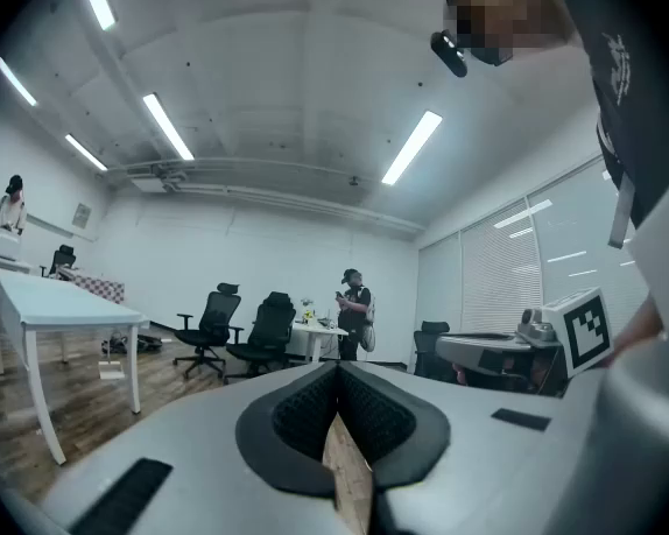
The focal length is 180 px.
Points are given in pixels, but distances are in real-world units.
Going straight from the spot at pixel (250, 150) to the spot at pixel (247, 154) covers 0.08 metres.
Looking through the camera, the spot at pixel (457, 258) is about 2.30 metres away.
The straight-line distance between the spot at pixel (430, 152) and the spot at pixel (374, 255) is 2.10 metres.
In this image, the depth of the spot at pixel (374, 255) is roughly 3.43 metres.
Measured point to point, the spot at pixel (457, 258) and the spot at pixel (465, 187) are 1.20 metres apart.
